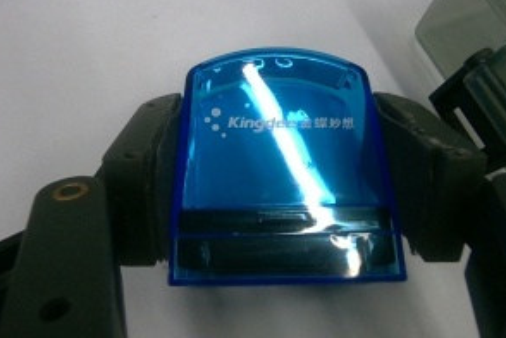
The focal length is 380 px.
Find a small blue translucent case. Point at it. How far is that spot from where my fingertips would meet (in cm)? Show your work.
Where the fingertips would meet: at (278, 152), depth ~ 11.2 cm
Small blue translucent case: at (283, 211), depth ~ 7.7 cm
Forward = object depth - fingertip depth = 7.7 - 11.2 = -3.5 cm
Right of the fingertips ~ -0.2 cm
Down from the fingertips ~ 1.0 cm
Distance = sqrt(forward**2 + right**2 + down**2) = sqrt((-3.5)**2 + (-0.2)**2 + 1.0**2) = 3.6 cm
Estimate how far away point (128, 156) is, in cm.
6.9
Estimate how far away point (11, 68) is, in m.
0.117
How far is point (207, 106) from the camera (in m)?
0.086
